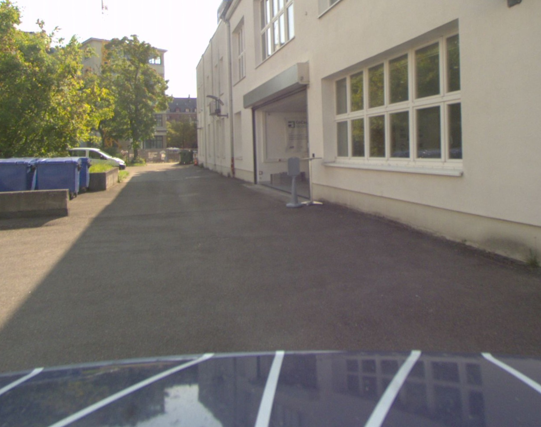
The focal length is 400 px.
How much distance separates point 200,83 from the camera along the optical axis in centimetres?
3361

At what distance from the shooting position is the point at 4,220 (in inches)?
336

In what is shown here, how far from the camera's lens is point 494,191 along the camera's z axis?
491 centimetres

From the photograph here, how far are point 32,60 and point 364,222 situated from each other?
48.3 feet

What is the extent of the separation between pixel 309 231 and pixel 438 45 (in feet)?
12.7

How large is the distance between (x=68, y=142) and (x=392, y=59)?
55.7ft

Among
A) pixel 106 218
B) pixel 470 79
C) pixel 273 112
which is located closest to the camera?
pixel 470 79

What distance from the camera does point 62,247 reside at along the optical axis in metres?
7.17

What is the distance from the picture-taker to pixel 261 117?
16.5 metres

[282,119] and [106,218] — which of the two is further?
[282,119]

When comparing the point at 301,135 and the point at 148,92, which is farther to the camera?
the point at 148,92

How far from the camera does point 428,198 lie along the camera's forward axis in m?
6.16

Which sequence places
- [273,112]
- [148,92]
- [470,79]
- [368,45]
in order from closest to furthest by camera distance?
1. [470,79]
2. [368,45]
3. [273,112]
4. [148,92]

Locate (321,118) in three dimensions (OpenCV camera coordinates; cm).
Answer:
(128, -238, 976)

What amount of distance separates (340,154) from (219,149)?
651 inches

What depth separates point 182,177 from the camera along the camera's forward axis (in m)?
24.3

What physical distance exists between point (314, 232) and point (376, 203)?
134cm

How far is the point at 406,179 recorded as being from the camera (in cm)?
651

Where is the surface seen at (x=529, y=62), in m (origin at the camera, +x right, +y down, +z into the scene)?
(2.83, -1.63, 4.10)

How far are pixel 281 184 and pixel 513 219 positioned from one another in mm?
12658

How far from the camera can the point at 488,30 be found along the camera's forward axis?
4.61 meters

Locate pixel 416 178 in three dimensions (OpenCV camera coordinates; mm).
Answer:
(2492, -616, 6751)

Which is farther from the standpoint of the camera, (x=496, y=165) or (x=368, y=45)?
(x=368, y=45)
